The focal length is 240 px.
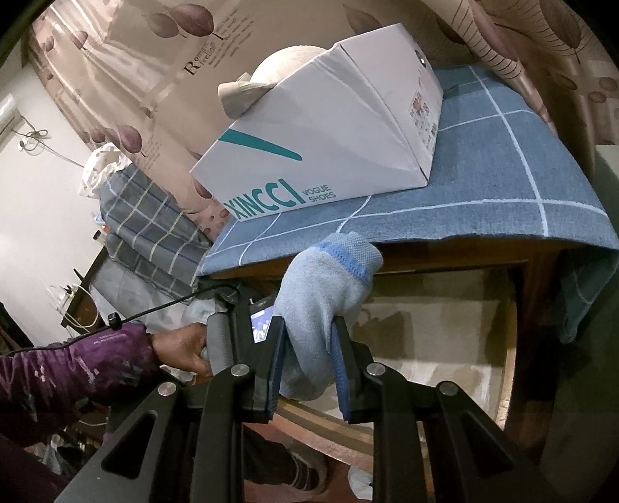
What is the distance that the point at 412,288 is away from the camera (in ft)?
1.169

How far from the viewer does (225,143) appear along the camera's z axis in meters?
0.209

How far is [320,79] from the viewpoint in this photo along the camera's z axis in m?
0.121

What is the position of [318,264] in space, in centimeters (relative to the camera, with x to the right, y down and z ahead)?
(0.5, 0.7, 12.0)

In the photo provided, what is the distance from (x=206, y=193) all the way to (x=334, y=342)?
2.590ft

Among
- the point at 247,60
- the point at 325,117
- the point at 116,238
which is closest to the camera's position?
the point at 325,117

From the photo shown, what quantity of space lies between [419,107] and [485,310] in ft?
0.861

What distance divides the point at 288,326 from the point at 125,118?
93.0cm

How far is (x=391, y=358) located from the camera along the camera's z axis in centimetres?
30.9

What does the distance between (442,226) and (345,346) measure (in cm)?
8.0

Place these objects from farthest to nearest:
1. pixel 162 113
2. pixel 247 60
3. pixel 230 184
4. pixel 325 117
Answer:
1. pixel 162 113
2. pixel 247 60
3. pixel 230 184
4. pixel 325 117

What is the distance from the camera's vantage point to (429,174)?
0.154 metres

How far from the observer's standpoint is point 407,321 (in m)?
0.328

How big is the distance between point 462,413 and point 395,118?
154mm

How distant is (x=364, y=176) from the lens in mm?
175

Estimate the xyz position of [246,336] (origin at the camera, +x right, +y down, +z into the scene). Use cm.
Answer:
(-7.6, 10.2, 27.3)

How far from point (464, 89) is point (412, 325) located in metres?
0.335

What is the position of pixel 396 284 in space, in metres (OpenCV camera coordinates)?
(0.144, 0.054, 0.381)

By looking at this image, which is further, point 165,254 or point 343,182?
point 165,254

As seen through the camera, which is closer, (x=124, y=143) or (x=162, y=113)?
(x=162, y=113)

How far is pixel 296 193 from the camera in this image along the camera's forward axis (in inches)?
9.27

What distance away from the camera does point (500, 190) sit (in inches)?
4.08

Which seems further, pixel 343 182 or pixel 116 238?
pixel 116 238
